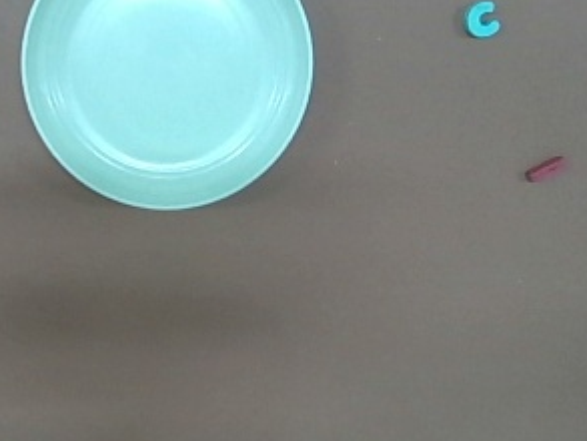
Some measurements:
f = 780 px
Input: What distance separates the green plate at column 169, row 65 from the camera?
(A) 53.5cm
(B) 220.5cm
(C) 85.7cm
(D) 137.5cm
Output: A
Input: What distance separates pixel column 11, row 427 from the camera?
(A) 59.4cm
(B) 126.4cm
Output: A
Input: What distance separates pixel column 453, row 121 from the camera?
(A) 34.9cm
(B) 59.5cm
Output: B
Input: What distance separates pixel column 521, row 439 from the camera?
(A) 101.6cm
(B) 68.6cm
Output: B
